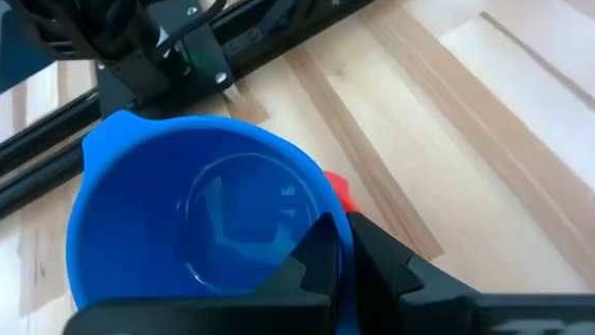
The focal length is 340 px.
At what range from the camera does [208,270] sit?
0.430ft

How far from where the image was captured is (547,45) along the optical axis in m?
0.232

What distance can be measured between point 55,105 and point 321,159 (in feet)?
1.059

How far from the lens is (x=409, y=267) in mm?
67

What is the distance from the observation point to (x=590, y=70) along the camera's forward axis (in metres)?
0.214

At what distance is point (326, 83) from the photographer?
278 millimetres

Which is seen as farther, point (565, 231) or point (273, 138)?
point (565, 231)

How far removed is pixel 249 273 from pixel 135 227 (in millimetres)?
44

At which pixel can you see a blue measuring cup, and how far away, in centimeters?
[203, 228], 13.3 centimeters

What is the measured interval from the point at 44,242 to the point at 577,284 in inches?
15.30

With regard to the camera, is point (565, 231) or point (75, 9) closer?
point (565, 231)

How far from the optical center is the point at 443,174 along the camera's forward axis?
215 millimetres

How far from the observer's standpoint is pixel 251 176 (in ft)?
0.429

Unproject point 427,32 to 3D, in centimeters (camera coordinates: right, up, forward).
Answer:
(10.5, 10.9, 26.9)

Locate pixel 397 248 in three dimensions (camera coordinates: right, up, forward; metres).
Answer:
(0.023, -0.018, 0.076)

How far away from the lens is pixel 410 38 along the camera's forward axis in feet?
0.894

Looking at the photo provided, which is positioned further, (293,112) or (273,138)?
(293,112)

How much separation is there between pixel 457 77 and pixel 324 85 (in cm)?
10.1
